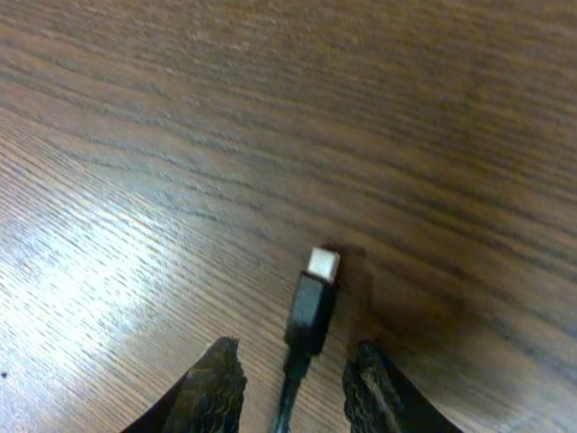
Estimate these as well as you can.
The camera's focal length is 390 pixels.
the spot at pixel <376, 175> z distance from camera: 9.5 centimetres
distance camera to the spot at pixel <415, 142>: 9.1 centimetres
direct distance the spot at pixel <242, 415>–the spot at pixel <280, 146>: 8.0 centimetres
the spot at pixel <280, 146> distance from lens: 10.4 centimetres
